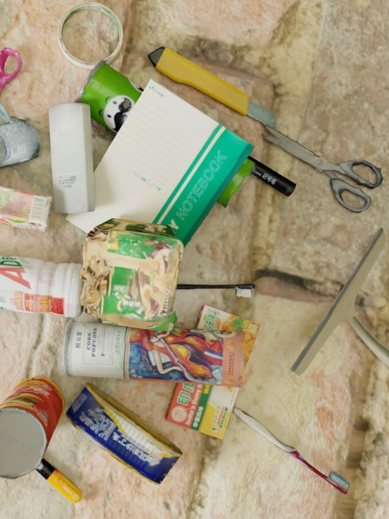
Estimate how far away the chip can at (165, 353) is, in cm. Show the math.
Opposite edges: (64, 347), (246, 360)
Real size across the view ≈ 22.3 cm
Apparent size = √((246 − 64)² + (360 − 347)²) = 182 px
Focal length ≈ 660 px
Depth = focal length × real size / apparent size = 660 × 22.3 / 182 = 80.9 cm
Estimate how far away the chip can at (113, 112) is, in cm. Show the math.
Opposite edges: (84, 81), (239, 188)
Real size across the view ≈ 23.9 cm
Apparent size = √((239 − 84)² + (188 − 81)²) = 188 px
Depth = focal length × real size / apparent size = 660 × 23.9 / 188 = 83.9 cm
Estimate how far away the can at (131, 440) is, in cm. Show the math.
Opposite edges: (75, 398), (171, 469)
Real size across the view ≈ 14.7 cm
Apparent size = √((171 − 75)² + (469 − 398)²) = 119 px
Depth = focal length × real size / apparent size = 660 × 14.7 / 119 = 81.5 cm
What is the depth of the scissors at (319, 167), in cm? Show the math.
Opposite edges: (266, 126), (378, 186)
Real size across the view ≈ 17.0 cm
Apparent size = √((378 − 266)² + (186 − 126)²) = 127 px
Depth = focal length × real size / apparent size = 660 × 17.0 / 127 = 88.3 cm
